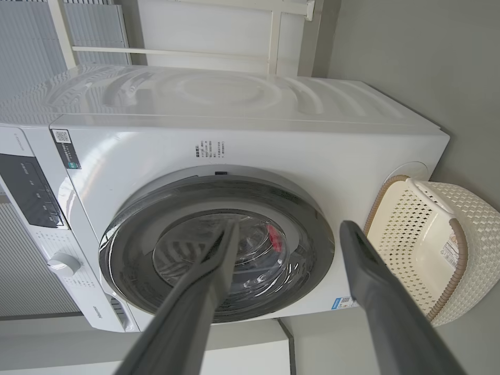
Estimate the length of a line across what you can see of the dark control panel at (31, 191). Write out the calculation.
Real size ≈ 14.7 cm
Edges: (11, 154), (51, 227)
Apparent size = √((51 - 11)² + (227 - 154)²) = 83 px
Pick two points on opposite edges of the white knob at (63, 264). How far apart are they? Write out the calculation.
Real size ≈ 5.5 cm
Edges: (53, 255), (74, 274)
Apparent size = √((74 - 53)² + (274 - 255)²) = 28 px
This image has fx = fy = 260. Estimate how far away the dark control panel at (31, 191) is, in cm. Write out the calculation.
Distance from the camera = focal length · real size / apparent size = 260 · 14.7 / 83 = 46.0 cm
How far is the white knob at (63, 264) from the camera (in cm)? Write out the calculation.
Distance from the camera = focal length · real size / apparent size = 260 · 5.5 / 28 = 51.1 cm
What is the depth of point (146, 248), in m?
0.51
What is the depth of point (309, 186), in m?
0.52
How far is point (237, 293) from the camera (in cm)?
67.6
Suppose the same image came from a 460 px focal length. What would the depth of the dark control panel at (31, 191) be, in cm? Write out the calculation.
Distance from the camera = focal length · real size / apparent size = 460 · 14.7 / 83 = 81.5 cm
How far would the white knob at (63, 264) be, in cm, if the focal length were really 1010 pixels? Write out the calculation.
Distance from the camera = focal length · real size / apparent size = 1010 · 5.5 / 28 = 198.4 cm
